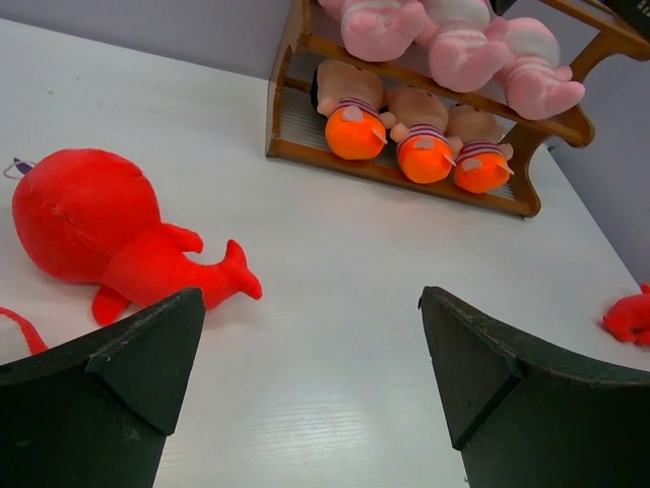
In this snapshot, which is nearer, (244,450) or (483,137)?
(244,450)

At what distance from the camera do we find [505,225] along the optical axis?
2.251ft

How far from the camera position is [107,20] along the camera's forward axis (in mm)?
559

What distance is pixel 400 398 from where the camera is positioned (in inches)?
16.94

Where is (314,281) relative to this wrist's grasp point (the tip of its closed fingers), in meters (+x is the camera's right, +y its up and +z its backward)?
(-0.010, -0.021, -0.326)

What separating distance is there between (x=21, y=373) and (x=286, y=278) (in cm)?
39.2

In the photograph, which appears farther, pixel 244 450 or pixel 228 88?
pixel 228 88

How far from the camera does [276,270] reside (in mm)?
464

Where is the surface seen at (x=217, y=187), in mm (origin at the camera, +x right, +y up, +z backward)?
(-139, 78, -501)

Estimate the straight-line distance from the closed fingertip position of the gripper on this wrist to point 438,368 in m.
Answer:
0.05

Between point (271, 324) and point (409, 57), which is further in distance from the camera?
point (409, 57)

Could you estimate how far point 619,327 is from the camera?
2.020ft

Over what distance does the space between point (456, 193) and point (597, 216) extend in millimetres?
442

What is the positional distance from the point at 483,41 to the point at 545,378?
0.55m

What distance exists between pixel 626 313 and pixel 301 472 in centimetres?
57.2

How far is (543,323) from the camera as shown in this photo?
58.1 cm

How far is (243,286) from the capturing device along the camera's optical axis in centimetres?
36.5

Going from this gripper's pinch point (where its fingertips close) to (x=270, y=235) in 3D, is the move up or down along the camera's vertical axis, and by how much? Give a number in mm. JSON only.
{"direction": "up", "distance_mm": 34}

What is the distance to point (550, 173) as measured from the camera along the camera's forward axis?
866mm

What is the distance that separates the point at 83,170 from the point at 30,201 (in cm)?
4.5

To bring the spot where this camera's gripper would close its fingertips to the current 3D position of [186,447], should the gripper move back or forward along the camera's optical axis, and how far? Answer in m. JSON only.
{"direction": "forward", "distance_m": 0.182}

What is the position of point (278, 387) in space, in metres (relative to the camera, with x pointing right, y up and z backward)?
(-0.048, -0.135, -0.389)

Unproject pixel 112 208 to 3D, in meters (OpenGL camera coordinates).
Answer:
(-0.174, 0.033, -0.318)

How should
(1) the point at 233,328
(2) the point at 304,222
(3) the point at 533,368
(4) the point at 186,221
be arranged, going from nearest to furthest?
(3) the point at 533,368
(1) the point at 233,328
(4) the point at 186,221
(2) the point at 304,222

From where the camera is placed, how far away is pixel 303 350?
1.380 feet

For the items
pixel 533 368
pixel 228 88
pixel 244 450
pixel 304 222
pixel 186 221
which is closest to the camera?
pixel 533 368

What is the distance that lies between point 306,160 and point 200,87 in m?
0.20
